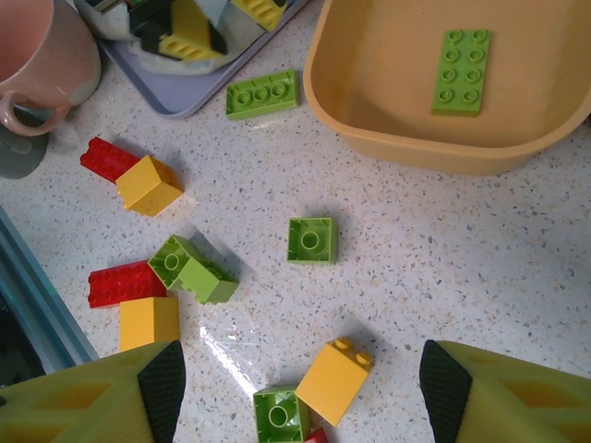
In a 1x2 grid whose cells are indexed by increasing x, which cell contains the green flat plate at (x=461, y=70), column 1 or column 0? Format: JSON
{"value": "column 1"}
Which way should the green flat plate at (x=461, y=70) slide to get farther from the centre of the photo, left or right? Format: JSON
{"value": "right"}
